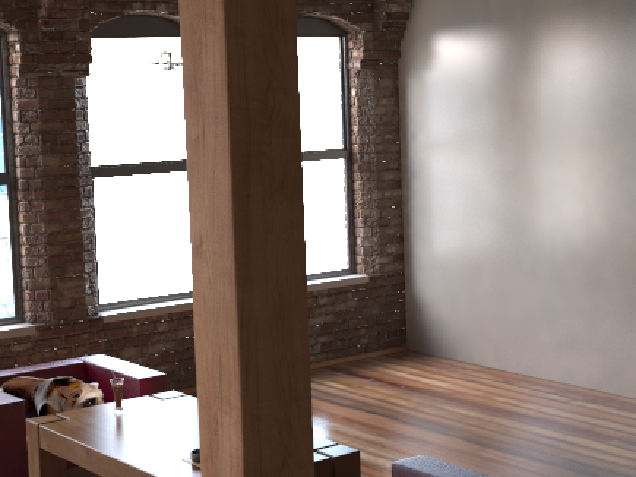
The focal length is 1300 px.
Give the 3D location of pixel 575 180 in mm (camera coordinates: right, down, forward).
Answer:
(1868, -419, 9313)

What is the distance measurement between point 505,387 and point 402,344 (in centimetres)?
162

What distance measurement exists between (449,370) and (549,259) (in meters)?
1.26

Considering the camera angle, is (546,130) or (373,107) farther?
(373,107)

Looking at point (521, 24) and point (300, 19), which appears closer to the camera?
point (521, 24)

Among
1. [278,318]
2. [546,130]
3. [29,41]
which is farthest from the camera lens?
[546,130]

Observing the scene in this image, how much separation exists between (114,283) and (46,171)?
104 cm

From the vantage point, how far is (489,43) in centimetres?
989

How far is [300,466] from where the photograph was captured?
4.53 m

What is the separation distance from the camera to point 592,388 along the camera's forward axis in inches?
369

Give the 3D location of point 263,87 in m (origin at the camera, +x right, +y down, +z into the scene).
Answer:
(-0.18, -0.51, 4.33)

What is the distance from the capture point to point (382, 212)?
1081 cm

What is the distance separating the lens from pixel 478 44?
32.7ft

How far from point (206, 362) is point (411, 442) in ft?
12.8

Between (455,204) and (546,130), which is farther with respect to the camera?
(455,204)

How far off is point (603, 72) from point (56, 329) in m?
4.23

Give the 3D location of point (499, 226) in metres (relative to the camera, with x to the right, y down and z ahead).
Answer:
(1.41, -0.10, 10.00)

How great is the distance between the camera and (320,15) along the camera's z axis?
1032 centimetres

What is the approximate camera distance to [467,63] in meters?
10.1

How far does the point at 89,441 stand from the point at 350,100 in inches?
194

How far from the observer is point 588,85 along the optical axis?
911cm

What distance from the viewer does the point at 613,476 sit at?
289 inches

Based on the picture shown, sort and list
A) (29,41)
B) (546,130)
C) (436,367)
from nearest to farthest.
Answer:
(29,41), (546,130), (436,367)
